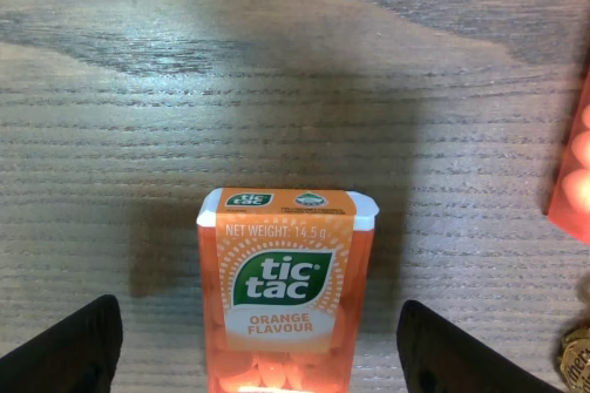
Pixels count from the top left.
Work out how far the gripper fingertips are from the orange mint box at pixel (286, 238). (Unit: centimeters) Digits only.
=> 3.0
